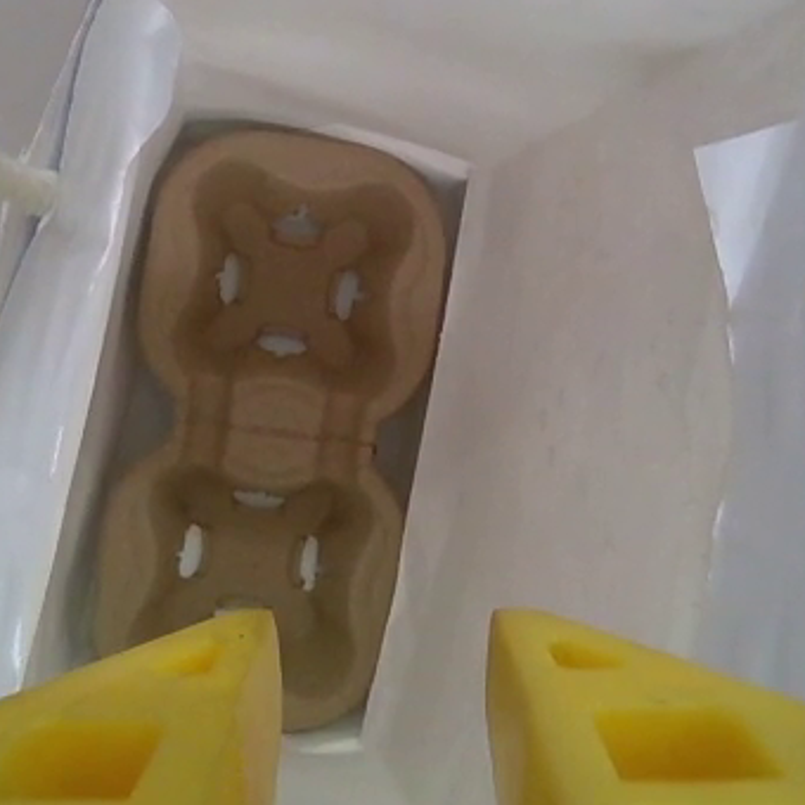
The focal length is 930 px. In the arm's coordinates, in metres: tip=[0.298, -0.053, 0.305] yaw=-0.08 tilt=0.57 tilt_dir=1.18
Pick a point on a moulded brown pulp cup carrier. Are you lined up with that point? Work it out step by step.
Moulded brown pulp cup carrier: at (285, 396)
Spot straight below the gripper: (253, 469)
Gap right in the image ~ 0.011 m
Gap up in the image ~ 0.026 m
Image right, in the arm's axes = (cos(yaw), sin(yaw)) = (cos(-0.08), sin(-0.08)) = (0.997, -0.080)
Image up, in the arm's axes = (-sin(yaw), cos(yaw)) = (0.080, 0.997)
Move = gap right * image right + gap up * image up = 0.011 * (0.997, -0.080) + 0.026 * (0.080, 0.997) = (0.013, 0.025) m
New position = tip + move = (0.298, -0.053) + (0.013, 0.025) = (0.311, -0.028) m
Length of the move = sqrt(0.013**2 + 0.025**2) = 0.028 m
Lined up (within 0.02 m)? 0.028 >= 0.02, so no
